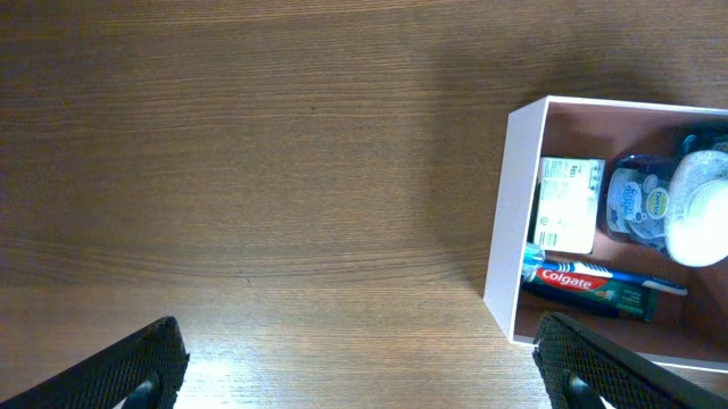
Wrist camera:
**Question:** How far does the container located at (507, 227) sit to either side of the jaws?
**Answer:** 12 cm to the right.

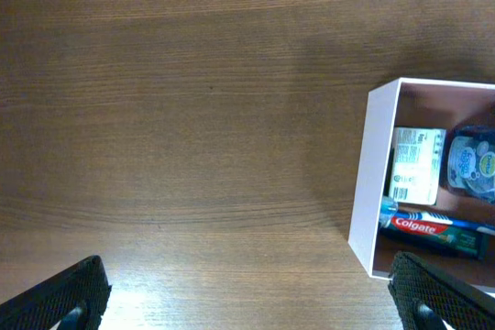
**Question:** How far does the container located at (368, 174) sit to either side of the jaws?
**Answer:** 13 cm to the right.

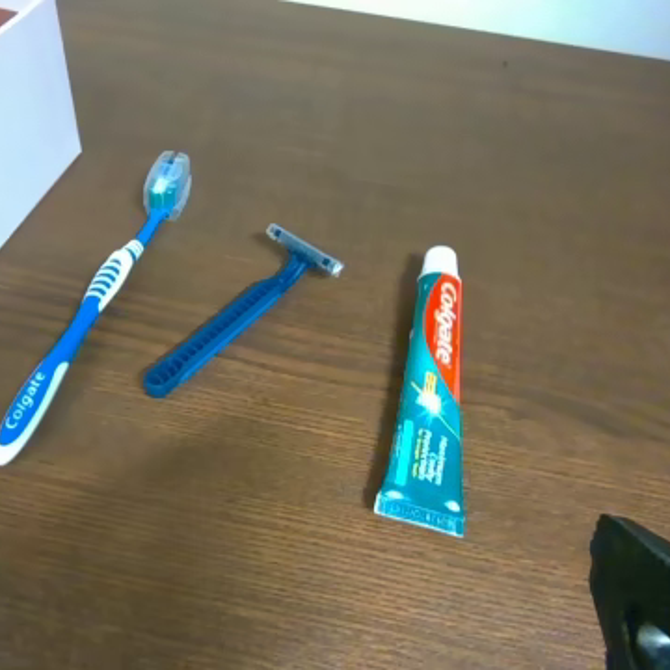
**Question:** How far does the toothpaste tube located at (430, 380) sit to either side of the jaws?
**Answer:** 7 cm to the right.

